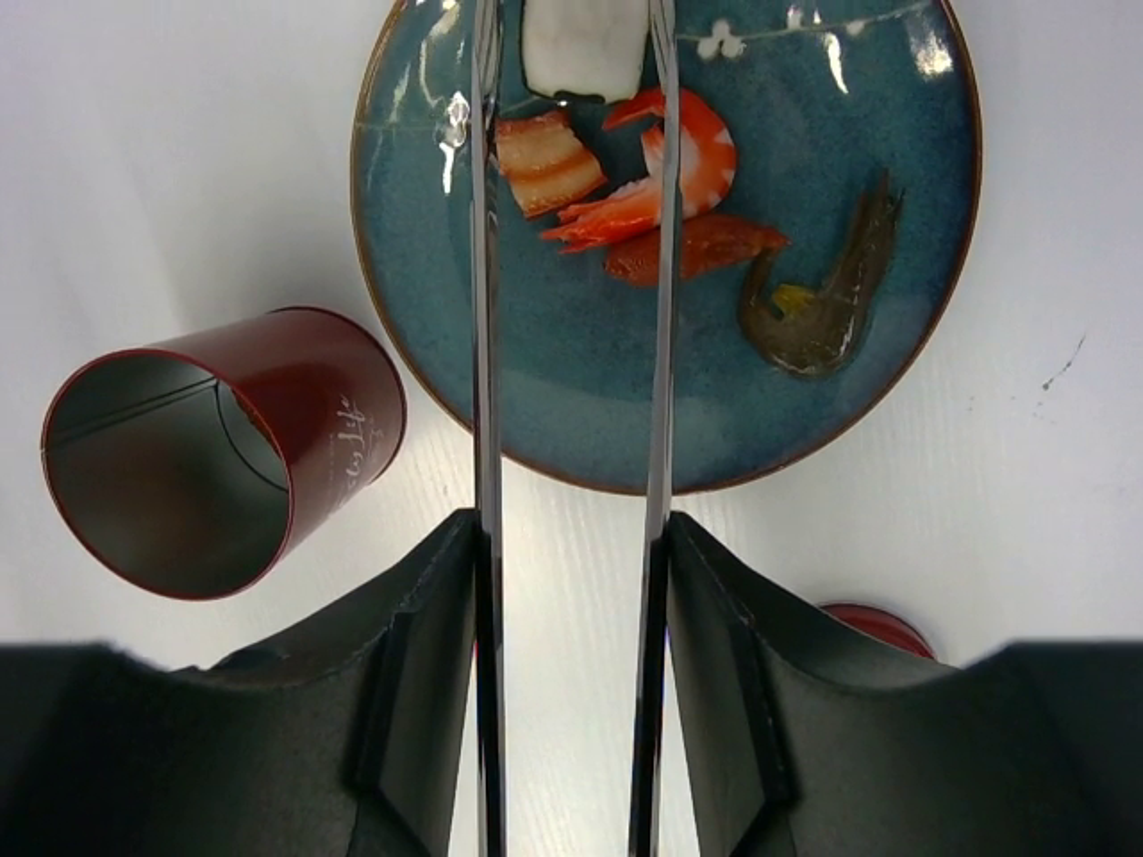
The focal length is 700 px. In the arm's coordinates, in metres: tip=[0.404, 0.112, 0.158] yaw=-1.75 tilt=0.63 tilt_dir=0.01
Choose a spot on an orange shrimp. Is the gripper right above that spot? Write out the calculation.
Orange shrimp: pixel (629, 213)
Going straight down, the gripper lands at: (620, 402)
Offset right in the picture: about 0.004 m
Offset up in the picture: about 0.070 m
Picture right, in the arm's axes = (cos(yaw), sin(yaw)) = (cos(-1.75), sin(-1.75)) = (-0.178, -0.984)
Picture up, in the arm's axes = (-sin(yaw), cos(yaw)) = (0.984, -0.178)
Move = offset right * picture right + offset up * picture up = 0.004 * (-0.178, -0.984) + 0.070 * (0.984, -0.178) = (0.068, -0.016) m
Target = tip + move = (0.404, 0.112) + (0.068, -0.016) = (0.472, 0.096) m
Distance to move = sqrt(0.068^2 + (-0.016)^2) = 0.070 m
Lined up (within 0.02 m)? 0.070 >= 0.02, so no
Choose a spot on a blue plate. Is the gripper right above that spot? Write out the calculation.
Blue plate: pixel (834, 90)
Going straight down, the gripper lands at: (620, 402)
Offset right in the picture: about 0.073 m
Offset up in the picture: about 0.110 m
Picture right, in the arm's axes = (cos(yaw), sin(yaw)) = (cos(-1.75), sin(-1.75)) = (-0.178, -0.984)
Picture up, in the arm's axes = (-sin(yaw), cos(yaw)) = (0.984, -0.178)
Move = offset right * picture right + offset up * picture up = 0.073 * (-0.178, -0.984) + 0.110 * (0.984, -0.178) = (0.095, -0.091) m
Target = tip + move = (0.404, 0.112) + (0.095, -0.091) = (0.499, 0.021) m
Distance to move = sqrt(0.095^2 + (-0.091)^2) = 0.132 m
Lined up (within 0.02 m)? 0.132 >= 0.02, so no
